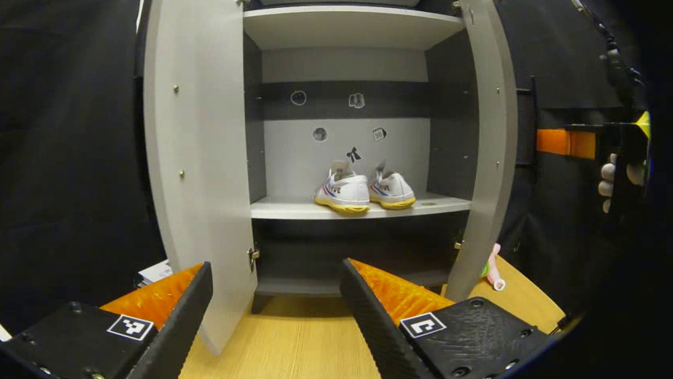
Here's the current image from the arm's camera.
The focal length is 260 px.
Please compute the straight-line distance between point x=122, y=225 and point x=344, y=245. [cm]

83.4 cm

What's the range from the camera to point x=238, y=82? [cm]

36.9 cm

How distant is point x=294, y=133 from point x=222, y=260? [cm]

47.1 cm

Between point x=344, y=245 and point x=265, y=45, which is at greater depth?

point x=344, y=245

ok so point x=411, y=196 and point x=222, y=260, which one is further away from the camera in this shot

point x=411, y=196

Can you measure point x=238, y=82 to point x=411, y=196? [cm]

39.0 cm

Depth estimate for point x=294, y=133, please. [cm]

69.2 cm

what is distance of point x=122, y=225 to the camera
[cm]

72.6 cm

